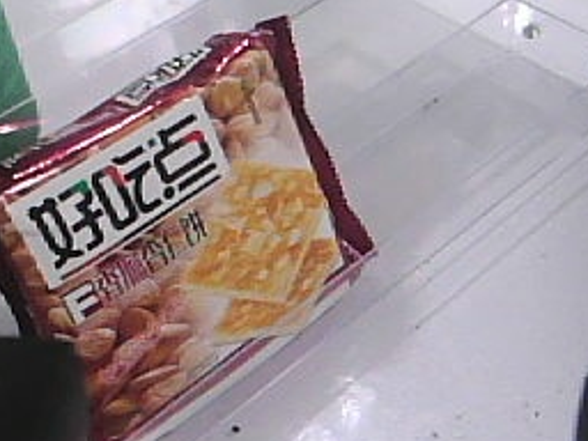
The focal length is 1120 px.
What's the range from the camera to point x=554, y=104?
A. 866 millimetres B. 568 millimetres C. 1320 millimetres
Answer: B
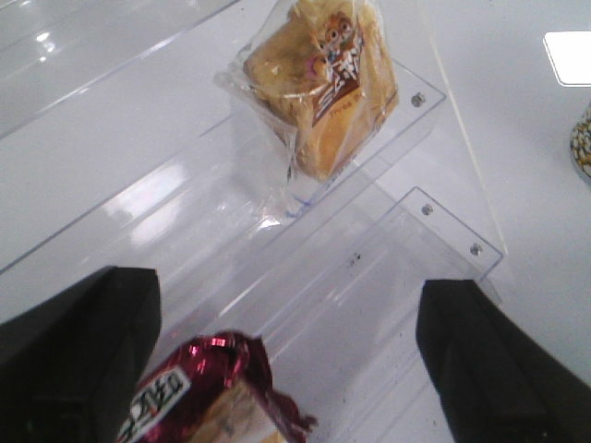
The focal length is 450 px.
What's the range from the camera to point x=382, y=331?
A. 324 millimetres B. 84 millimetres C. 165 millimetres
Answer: A
